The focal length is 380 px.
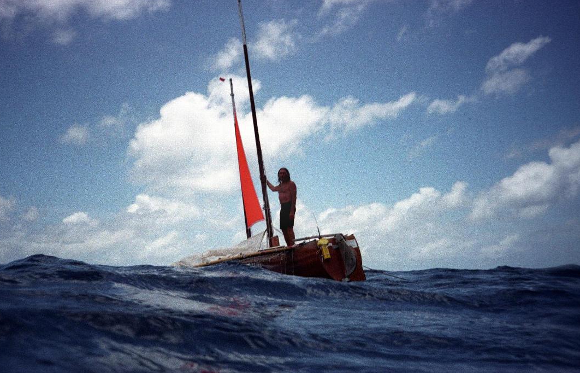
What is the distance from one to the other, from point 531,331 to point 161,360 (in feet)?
15.3

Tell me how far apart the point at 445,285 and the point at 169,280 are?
25.5 feet

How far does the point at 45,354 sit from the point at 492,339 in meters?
4.78

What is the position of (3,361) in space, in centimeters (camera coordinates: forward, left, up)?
(268, 206, -126)

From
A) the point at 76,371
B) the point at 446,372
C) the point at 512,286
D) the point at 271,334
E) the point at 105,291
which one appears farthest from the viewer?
the point at 512,286

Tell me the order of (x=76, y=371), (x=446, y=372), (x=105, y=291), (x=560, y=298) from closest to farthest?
1. (x=76, y=371)
2. (x=446, y=372)
3. (x=105, y=291)
4. (x=560, y=298)

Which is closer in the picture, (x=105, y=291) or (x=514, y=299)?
(x=105, y=291)

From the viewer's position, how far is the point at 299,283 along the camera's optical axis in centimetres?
884

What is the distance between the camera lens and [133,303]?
4.94 meters

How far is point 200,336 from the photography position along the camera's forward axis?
399 cm

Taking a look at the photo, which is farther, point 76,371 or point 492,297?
point 492,297

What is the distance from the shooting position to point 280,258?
11525mm

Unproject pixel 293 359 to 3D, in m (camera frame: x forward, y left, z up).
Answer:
(3.65, -0.03, -1.67)

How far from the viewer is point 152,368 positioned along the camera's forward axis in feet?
9.65

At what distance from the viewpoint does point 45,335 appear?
331 centimetres

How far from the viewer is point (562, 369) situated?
374 cm

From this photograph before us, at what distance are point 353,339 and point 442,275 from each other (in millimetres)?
11559

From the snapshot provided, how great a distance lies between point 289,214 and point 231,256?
7.91 feet

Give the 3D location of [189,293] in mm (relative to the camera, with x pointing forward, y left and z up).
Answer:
(6566, 1744, -1871)

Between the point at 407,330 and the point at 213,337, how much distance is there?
8.68 feet

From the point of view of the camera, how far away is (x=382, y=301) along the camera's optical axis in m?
7.41

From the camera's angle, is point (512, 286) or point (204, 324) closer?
point (204, 324)

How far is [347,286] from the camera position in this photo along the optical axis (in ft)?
28.3
